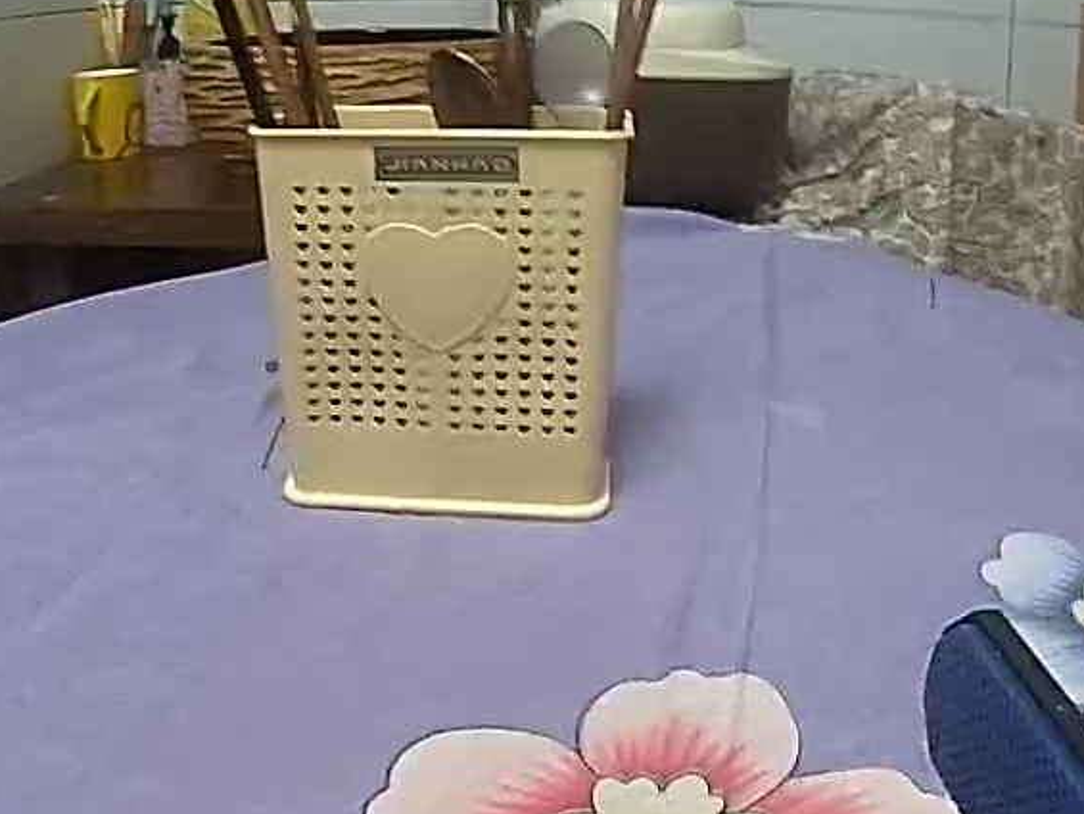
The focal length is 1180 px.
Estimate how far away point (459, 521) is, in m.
0.464
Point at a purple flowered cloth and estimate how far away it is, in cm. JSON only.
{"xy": [549, 780], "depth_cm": 30.8}
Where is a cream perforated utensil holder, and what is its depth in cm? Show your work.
Pixel: (447, 323)
Edge pixels: (275, 301), (612, 321)
Size in pixels = √((612 − 275)² + (321 − 301)²) = 338 px
True size ≈ 12.9 cm
Depth = focal length × true size ÷ size in pixels = 1180 × 12.9 ÷ 338 = 45.0 cm
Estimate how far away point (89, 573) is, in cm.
41.7
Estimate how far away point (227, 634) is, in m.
0.382
